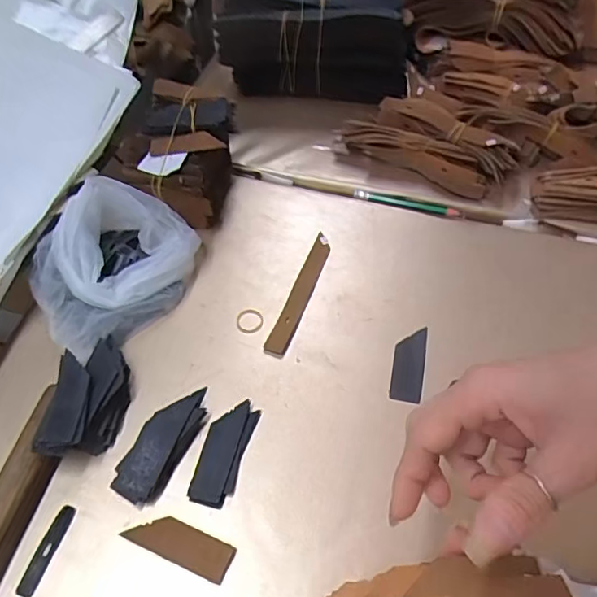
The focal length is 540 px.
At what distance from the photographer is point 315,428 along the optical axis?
0.372 m

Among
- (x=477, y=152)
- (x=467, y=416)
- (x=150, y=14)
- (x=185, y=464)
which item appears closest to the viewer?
(x=467, y=416)

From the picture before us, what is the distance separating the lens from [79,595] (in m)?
0.312

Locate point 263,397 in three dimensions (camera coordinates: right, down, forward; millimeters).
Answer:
(-25, 71, 386)

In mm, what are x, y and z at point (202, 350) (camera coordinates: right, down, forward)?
(-74, 39, 409)

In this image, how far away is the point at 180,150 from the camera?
45.8 centimetres

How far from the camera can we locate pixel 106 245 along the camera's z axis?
460 millimetres

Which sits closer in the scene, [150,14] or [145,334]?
[145,334]

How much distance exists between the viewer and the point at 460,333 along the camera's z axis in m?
0.418

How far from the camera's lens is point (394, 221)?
490 mm

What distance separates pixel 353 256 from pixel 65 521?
0.292 metres

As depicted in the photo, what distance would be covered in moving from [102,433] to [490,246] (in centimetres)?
35.2

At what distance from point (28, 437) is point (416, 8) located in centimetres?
59.7

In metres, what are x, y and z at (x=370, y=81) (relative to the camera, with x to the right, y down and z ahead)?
(0.076, -0.230, 0.567)

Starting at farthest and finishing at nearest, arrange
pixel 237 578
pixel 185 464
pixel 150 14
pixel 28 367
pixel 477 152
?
pixel 150 14
pixel 477 152
pixel 28 367
pixel 185 464
pixel 237 578

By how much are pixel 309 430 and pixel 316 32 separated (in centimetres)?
38.1

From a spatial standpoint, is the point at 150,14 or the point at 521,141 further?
the point at 150,14

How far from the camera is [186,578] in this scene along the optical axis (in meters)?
0.318

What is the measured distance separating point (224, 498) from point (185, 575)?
0.048m

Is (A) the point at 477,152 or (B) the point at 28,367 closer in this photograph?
(B) the point at 28,367

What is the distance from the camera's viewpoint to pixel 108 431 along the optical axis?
365mm

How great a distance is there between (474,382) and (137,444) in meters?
0.222

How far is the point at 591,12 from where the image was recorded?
1.941 ft
